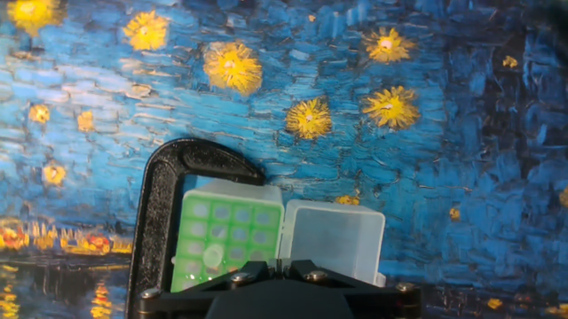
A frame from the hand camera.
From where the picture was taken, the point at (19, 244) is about 47.7 cm away.
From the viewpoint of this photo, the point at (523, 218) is 47.4 cm away.
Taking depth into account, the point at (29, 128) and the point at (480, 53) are 52.7 cm apart.
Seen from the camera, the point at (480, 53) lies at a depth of 46.1 cm.
